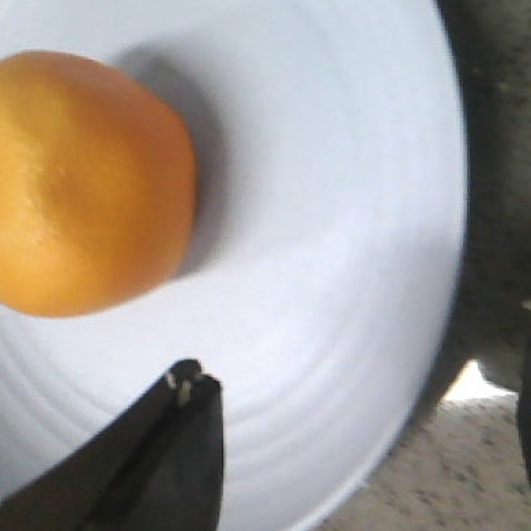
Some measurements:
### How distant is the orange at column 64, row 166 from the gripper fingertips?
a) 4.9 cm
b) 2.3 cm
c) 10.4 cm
c

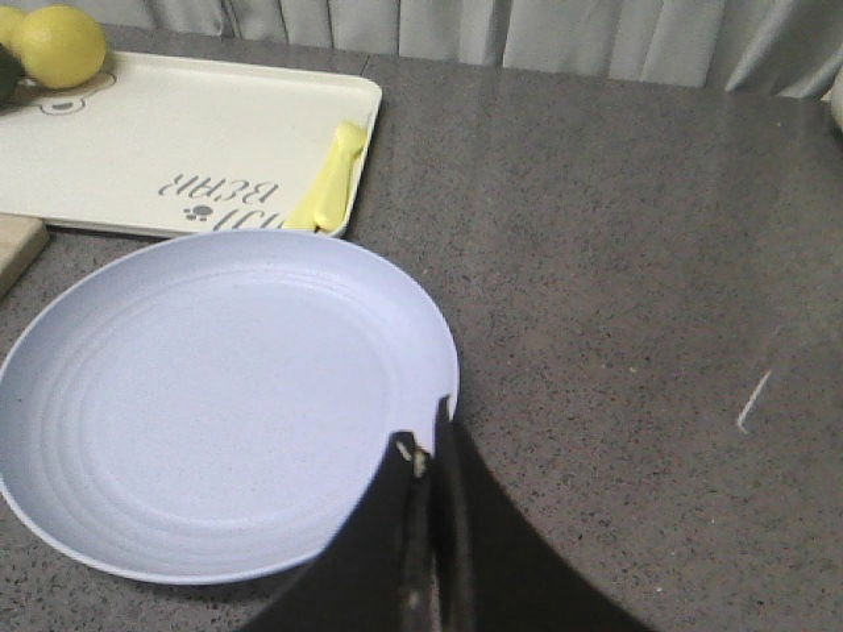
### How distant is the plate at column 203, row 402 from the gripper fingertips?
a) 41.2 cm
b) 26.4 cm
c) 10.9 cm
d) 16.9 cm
b

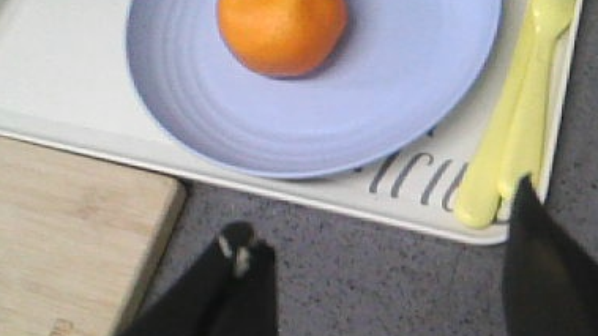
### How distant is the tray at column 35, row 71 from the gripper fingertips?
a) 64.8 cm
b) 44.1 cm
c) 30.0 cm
b

